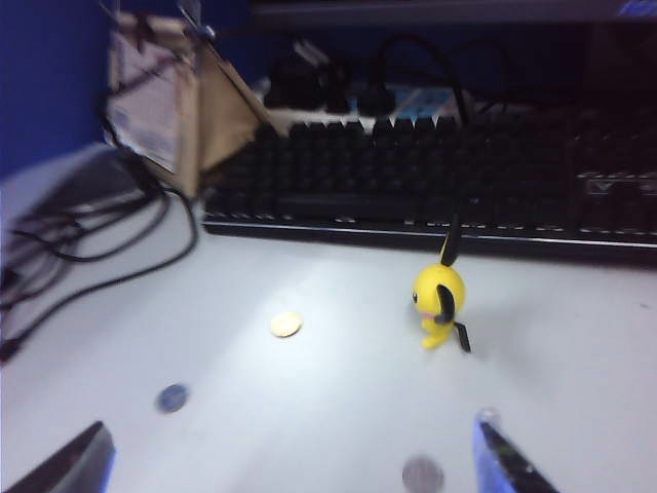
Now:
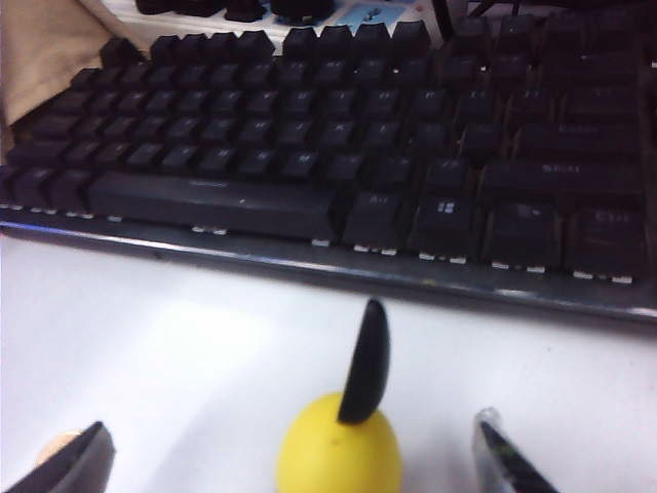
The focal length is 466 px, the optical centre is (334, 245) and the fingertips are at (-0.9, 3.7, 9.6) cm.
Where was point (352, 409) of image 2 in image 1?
[447, 258]
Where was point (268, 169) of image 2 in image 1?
[378, 188]
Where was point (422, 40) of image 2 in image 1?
[453, 126]
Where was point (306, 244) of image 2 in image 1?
[401, 224]
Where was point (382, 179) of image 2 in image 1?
[439, 189]
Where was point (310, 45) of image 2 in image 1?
[389, 130]
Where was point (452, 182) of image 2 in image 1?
[476, 189]
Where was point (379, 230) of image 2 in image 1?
[441, 212]
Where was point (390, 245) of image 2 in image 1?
[446, 221]
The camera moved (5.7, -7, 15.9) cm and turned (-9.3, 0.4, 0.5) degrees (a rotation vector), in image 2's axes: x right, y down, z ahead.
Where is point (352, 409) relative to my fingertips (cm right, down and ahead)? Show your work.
Same point in image 1: (447, 258)
Lens distortion: small
With the camera's turn undone = (447, 258) rotated by (9.3, -0.4, -0.5) degrees = (444, 181)
Disparity in y = 181 - 409 = -228 px
Pixels from centre = 181 - 245 = -64 px
Depth = (focal length * move down - pixels from centre * move ahead) / disparity = (466 * (-7) - (-64) * 15.9) / (-228) = (-3262 - (-1017.6)) / (-228) = -2244.4 / (-228) = 9.8 cm
Right of the camera = (x - centre x) * depth / focal length = (352 - 334) * 9.8 / 466 = 0.4 cm
Down from the camera = (y - centre y) * depth / focal length = (409 - 245) * 9.8 / 466 = 3.4 cm
From the fingertips = (right, down, depth) - fingertips = (0.4, 3.4, 9.8) - (-0.9, 3.7, 9.6) = (1.3, -0.3, 0.2) cm
Is that point where the fingertips would close? yes
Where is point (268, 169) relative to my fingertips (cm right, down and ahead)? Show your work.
Same point in image 1: (378, 188)
Lens distortion: small
With the camera's turn undone = (378, 188) rotated by (9.3, -0.4, -0.5) degrees = (375, 109)
Disparity in x = 375 - 268 = 107 px
Pixels from centre = 375 - 334 = 41 px
Depth = (focal length * move right - pixels from centre * move ahead) / disparity = (466 * 5.7 - 41 * 15.9) / 107 = (2656.2 - 651.9) / 107 = 2004.3 / 107 = 18.7 cm
Right of the camera = (x - centre x) * depth / focal length = (268 - 334) * 18.7 / 466 = -2.6 cm
Down from the camera = (y - centre y) * depth / focal length = (169 - 245) * 18.7 / 466 = -3.0 cm
From the fingertips = (right, down, depth) - fingertips = (-2.6, -3.0, 18.7) - (-0.9, 3.7, 9.6) = (-1.7, -6.7, 9.1) cm
Is that point where the fingertips would close? no
